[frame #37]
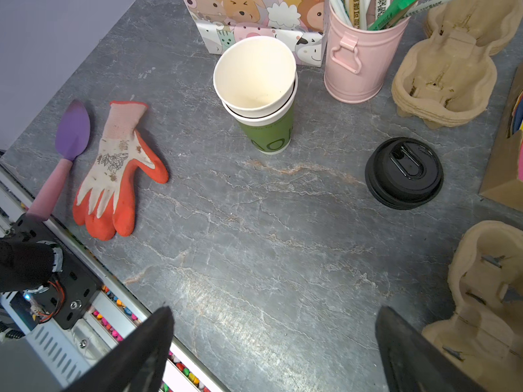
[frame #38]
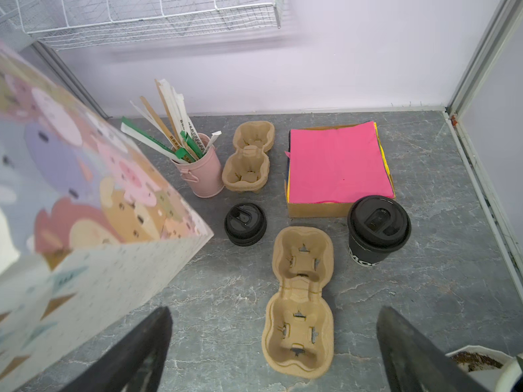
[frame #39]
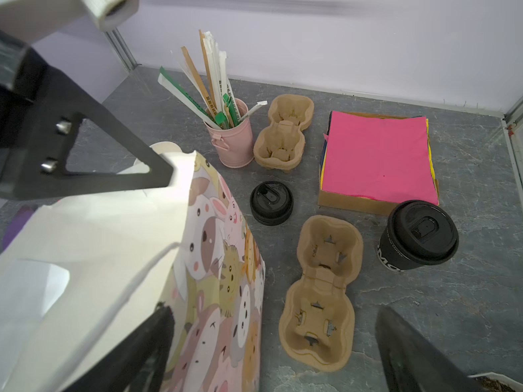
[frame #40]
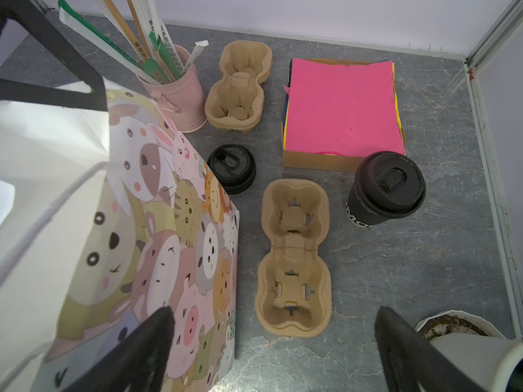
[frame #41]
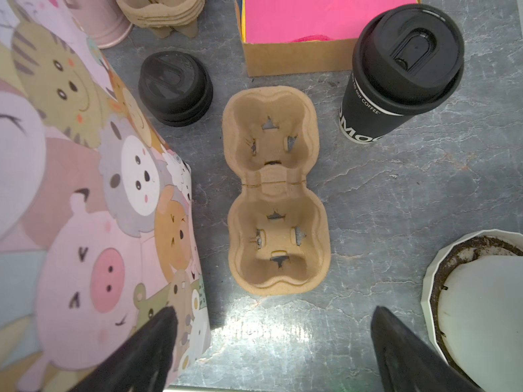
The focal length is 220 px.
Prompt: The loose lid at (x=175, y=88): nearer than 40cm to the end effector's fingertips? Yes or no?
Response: yes

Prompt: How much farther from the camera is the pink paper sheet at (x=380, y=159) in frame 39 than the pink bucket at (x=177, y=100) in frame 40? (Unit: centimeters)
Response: 6.8cm

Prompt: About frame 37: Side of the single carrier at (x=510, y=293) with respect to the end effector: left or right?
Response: right

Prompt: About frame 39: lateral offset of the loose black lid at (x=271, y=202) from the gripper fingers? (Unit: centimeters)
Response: left: 0.3cm

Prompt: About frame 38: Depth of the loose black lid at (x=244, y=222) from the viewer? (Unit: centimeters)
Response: approximately 47.0cm

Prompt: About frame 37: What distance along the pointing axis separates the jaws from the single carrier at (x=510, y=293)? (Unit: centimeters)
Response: approximately 12.5cm

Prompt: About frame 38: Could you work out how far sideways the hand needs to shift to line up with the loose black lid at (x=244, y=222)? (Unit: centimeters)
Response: left: 6.0cm

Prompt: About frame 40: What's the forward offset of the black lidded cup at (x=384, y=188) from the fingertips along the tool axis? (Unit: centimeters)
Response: approximately 20.1cm

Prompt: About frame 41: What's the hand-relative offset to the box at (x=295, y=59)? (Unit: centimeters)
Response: right: 2.7cm, up: 10.4cm, forward: 25.9cm

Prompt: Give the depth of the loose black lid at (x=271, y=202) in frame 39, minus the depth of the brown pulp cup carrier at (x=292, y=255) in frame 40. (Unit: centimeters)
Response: 11.3cm

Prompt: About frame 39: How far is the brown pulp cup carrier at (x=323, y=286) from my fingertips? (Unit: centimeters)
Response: approximately 28.7cm

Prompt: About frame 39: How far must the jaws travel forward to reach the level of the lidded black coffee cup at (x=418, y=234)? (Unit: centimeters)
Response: approximately 19.2cm

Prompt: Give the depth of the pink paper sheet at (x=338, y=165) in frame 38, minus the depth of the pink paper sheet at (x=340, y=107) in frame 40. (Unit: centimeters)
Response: 7.1cm

